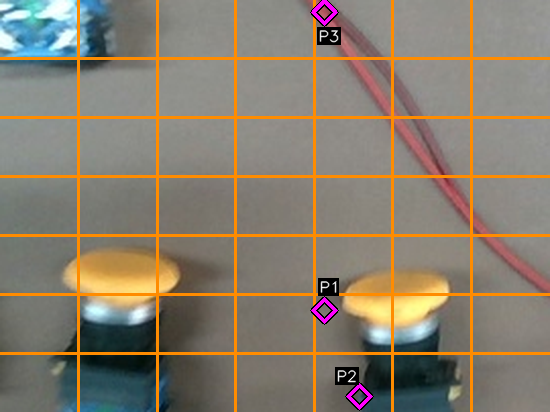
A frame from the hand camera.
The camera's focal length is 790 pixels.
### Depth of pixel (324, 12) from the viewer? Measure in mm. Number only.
292

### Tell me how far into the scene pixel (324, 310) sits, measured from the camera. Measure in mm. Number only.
311

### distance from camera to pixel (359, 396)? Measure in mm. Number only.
314

